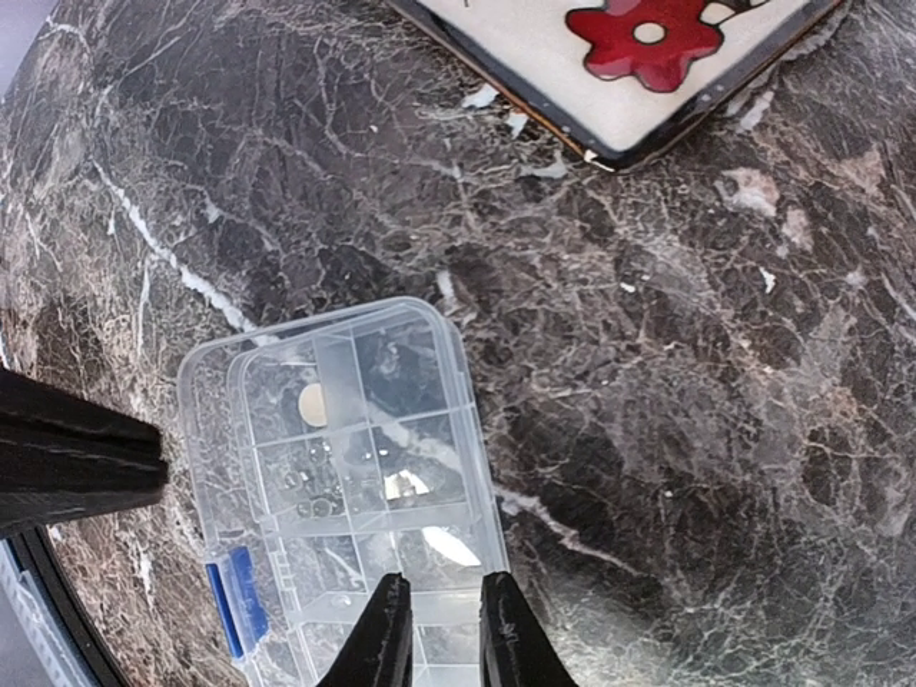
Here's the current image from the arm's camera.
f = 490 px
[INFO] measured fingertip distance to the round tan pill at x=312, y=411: 6.5 centimetres
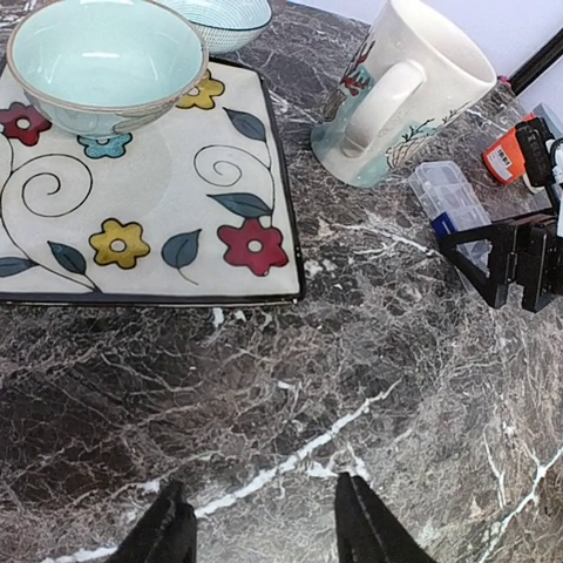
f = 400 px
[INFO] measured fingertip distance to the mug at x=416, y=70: 22.2 centimetres
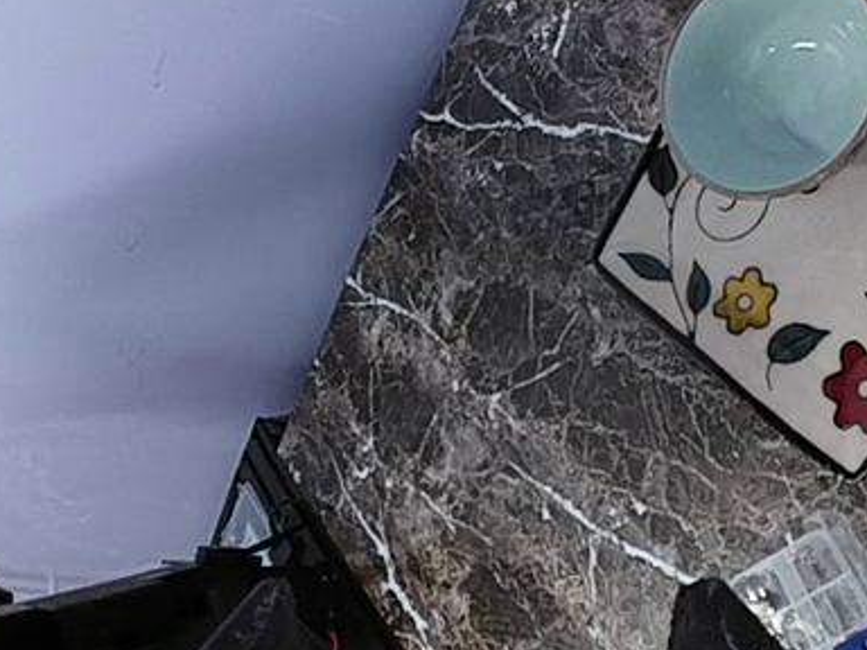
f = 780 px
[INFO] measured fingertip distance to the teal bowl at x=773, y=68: 33.4 centimetres
